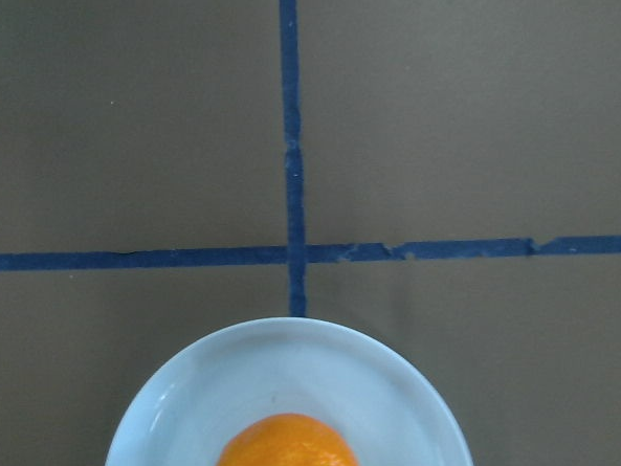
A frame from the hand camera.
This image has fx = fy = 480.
The distance between the camera and the point at (x=393, y=197) comes out to 27.0 cm.
The distance between the camera and the point at (x=389, y=303) comes out to 26.6 cm.
The distance between the camera and the point at (x=393, y=172) comes out to 27.1 cm.
